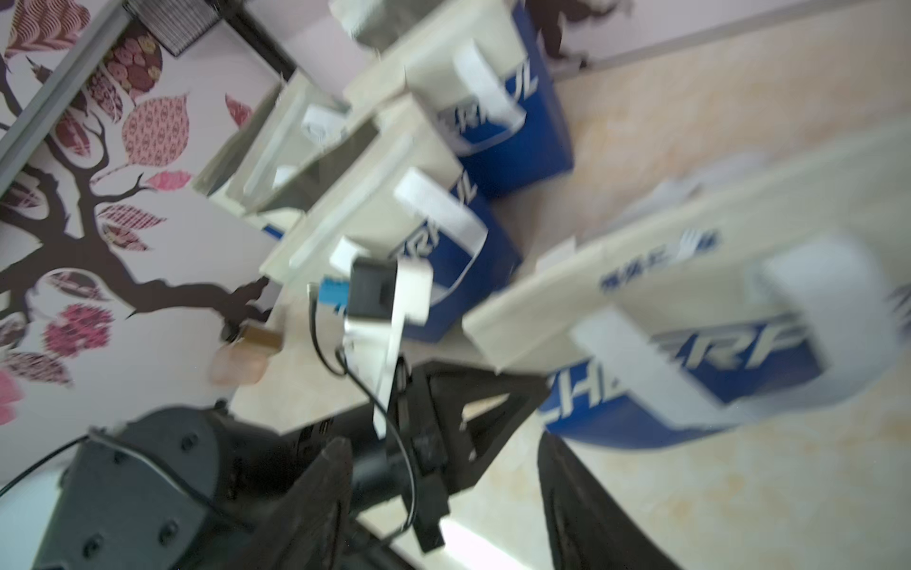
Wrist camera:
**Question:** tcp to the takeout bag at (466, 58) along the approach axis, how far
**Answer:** 0.307 m

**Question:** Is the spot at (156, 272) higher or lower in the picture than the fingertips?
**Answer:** higher

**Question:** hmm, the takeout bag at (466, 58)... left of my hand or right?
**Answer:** right

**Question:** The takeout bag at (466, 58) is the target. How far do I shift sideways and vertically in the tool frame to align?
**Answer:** 0.019 m right and 0.125 m up

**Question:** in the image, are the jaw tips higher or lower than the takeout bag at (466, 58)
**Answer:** lower

